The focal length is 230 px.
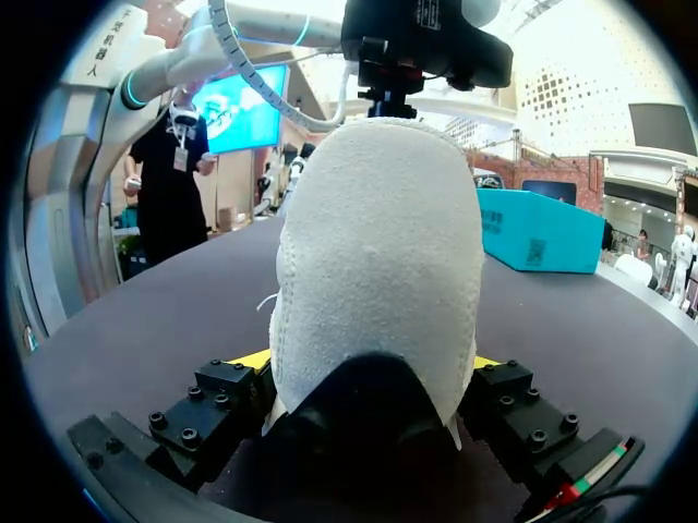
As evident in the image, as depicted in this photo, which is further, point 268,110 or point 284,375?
point 268,110

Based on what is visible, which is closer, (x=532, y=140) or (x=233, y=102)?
(x=233, y=102)

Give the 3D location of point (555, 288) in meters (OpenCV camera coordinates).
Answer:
(0.301, 0.032, 0.270)

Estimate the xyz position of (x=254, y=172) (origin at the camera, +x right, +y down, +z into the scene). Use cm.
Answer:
(-213.7, -184.1, 380.7)

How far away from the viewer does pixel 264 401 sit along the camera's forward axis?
7.6 cm

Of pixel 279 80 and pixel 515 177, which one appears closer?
pixel 279 80

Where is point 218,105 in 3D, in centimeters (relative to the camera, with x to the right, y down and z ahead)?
(-108.5, -120.7, 111.6)

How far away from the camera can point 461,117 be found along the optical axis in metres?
5.065

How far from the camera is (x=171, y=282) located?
232 mm

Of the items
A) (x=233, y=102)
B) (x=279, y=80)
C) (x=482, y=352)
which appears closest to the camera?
(x=482, y=352)

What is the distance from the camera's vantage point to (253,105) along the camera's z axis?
1138 mm

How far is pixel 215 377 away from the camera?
0.199 feet

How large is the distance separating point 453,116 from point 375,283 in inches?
279.47

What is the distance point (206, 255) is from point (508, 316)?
475 millimetres

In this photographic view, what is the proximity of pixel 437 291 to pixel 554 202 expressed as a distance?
42.0 centimetres

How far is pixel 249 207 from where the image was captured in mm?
3756

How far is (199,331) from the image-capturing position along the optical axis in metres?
0.151

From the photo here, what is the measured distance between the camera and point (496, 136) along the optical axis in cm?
497.3

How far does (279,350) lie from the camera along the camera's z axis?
0.064 meters

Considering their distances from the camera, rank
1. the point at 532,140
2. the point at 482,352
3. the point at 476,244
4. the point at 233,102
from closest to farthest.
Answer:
1. the point at 476,244
2. the point at 482,352
3. the point at 233,102
4. the point at 532,140

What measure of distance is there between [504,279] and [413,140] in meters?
0.321

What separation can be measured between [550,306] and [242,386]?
12.31 inches

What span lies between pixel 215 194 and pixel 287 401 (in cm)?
393.1
